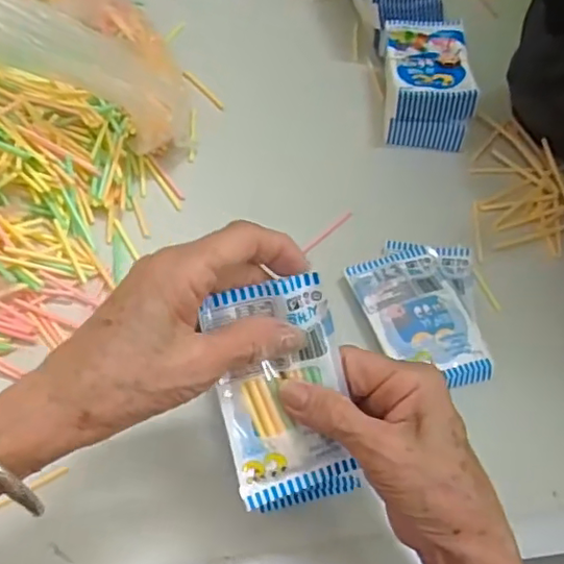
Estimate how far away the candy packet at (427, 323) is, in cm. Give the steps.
Edges: (344, 277), (472, 277)
True size ≈ 9.0 cm
Size in the image = 472 − 344 = 128 px
Focal length ≈ 610 px
Distance from the camera = focal length × true size ÷ size in the image = 610 × 9.0 ÷ 128 = 42.9 cm
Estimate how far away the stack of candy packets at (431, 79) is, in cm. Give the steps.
Edges: (432, 23), (432, 150)
True size ≈ 11.2 cm
Size in the image = 150 − 23 = 127 px
Distance from the camera = focal length × true size ÷ size in the image = 610 × 11.2 ÷ 127 = 53.8 cm
